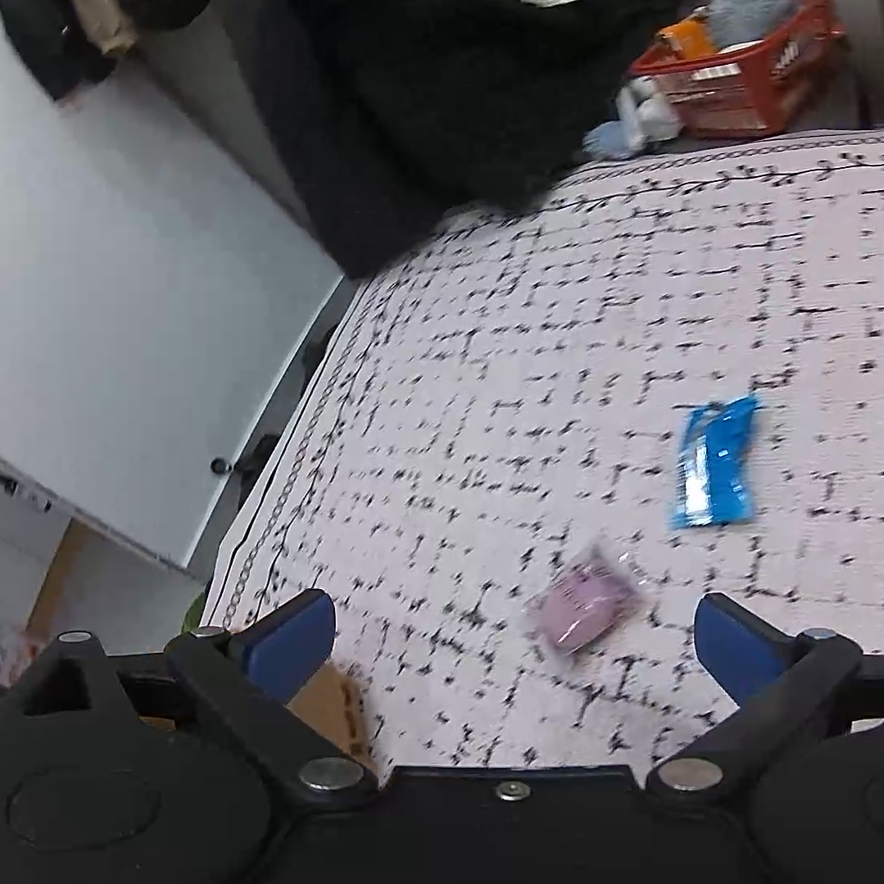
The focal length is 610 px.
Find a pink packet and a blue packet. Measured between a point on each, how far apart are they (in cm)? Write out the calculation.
Pink packet: at (585, 599), depth: about 27.8 cm
Blue packet: at (714, 462), depth: about 27.6 cm
Offset across the image: about 8.8 cm
Depth offset = 27.8 - 27.6 = 0.2 cm
Total distance = sqrt(offset across the image^2 + depth offset^2) = sqrt(8.8^2 + 0.2^2) = 8.8 cm
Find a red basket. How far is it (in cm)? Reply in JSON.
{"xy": [741, 78], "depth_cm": 37.6}
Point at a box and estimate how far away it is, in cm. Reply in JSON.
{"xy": [330, 701], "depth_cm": 31.7}
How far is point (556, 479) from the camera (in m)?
0.348
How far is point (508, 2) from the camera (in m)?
0.446
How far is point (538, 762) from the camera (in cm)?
26.7
